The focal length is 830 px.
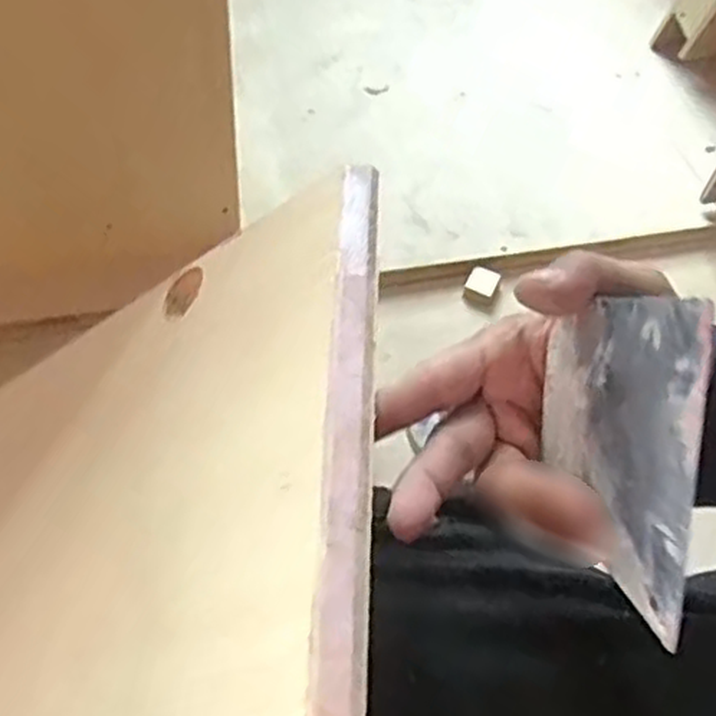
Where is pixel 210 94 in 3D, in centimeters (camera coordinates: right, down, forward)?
(-15.4, -27.7, 85.9)

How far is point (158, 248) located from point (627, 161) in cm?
61.3

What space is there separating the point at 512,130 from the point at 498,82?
91mm

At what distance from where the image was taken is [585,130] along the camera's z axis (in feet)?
3.733

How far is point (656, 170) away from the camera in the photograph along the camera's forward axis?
42.76 inches

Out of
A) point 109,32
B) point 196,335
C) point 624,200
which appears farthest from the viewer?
point 624,200

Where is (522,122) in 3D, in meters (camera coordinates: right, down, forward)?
(0.224, -0.320, 1.135)

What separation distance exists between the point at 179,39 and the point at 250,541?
56.2 centimetres

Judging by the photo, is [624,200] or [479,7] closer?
[624,200]

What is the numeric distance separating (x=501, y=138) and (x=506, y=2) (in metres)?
0.299

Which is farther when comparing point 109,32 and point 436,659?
point 109,32

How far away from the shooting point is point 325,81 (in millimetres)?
1150

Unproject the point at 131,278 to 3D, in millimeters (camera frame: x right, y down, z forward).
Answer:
(-266, -94, 967)

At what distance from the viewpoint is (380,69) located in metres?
1.158

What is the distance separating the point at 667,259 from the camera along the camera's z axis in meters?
1.018

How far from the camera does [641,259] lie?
40.39 inches

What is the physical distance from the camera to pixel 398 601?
42.9 centimetres

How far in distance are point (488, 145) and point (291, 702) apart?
0.833 meters

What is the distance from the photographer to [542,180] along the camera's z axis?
3.495 ft

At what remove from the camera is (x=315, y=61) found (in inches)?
47.08

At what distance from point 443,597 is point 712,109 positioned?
1030mm

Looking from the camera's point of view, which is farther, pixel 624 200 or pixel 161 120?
pixel 624 200

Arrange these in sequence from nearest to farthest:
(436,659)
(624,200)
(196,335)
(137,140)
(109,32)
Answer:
1. (436,659)
2. (196,335)
3. (109,32)
4. (137,140)
5. (624,200)
